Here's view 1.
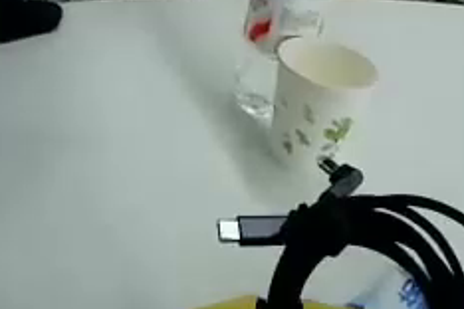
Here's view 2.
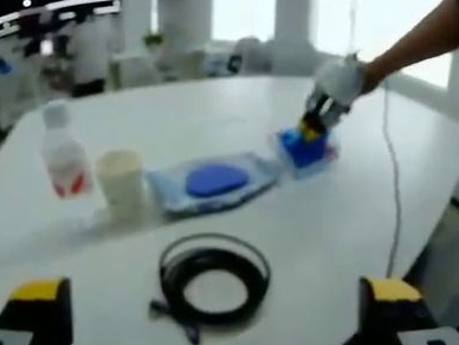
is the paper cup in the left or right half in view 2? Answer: Left
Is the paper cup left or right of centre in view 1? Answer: Right
